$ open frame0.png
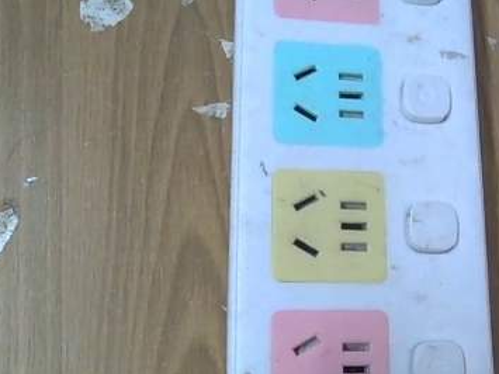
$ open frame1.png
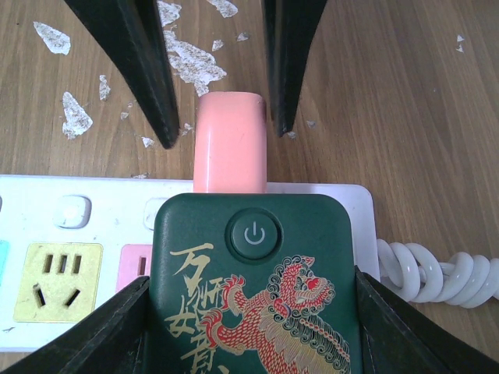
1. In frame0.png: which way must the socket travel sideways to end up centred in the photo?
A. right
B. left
B
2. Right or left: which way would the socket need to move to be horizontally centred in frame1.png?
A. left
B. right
B
